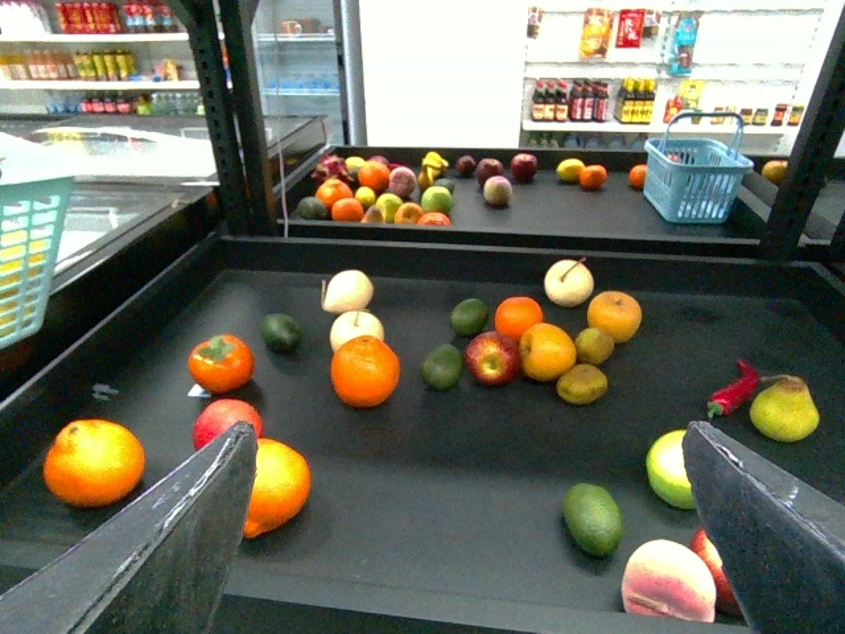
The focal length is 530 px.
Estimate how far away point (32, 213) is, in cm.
51.1
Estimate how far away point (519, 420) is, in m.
0.706
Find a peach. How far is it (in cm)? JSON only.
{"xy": [667, 581], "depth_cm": 43.7}
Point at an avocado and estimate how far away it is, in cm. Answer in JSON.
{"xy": [592, 517], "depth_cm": 52.0}
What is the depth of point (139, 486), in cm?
61.4
